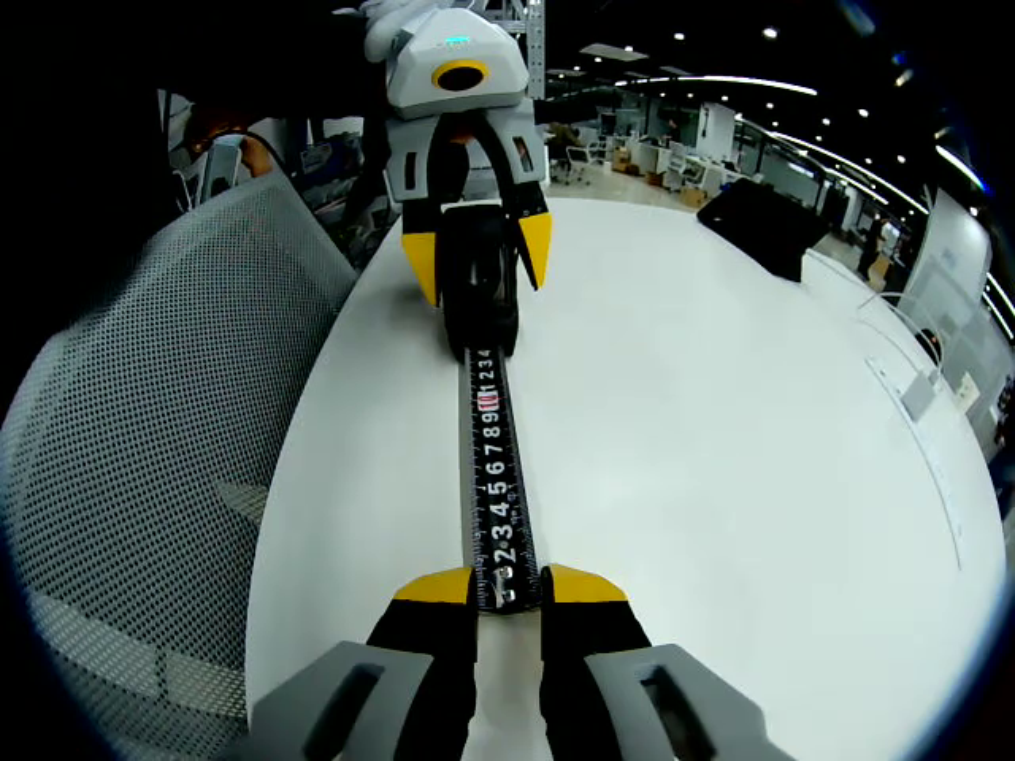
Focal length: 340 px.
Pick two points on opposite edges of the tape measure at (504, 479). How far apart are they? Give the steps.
Actual size ≈ 2.3 cm
Edges: (471, 483), (523, 477)
Apparent size = √((523 − 471)² + (483 − 477)²) = 52 px
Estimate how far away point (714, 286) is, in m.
0.29
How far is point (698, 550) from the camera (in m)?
0.13
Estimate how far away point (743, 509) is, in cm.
14.0
